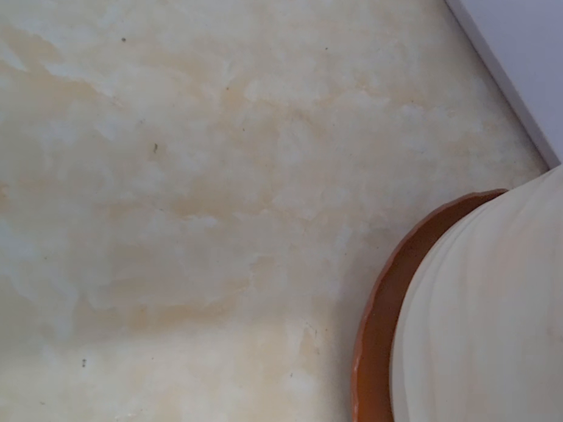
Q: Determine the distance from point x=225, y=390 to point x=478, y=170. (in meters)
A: approximately 0.198 m
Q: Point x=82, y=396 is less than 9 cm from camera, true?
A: no
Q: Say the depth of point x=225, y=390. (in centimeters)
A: approximately 18.8 cm
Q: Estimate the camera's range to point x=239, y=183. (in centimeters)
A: approximately 21.7 cm
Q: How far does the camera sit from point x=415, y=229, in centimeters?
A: approximately 21.4 cm
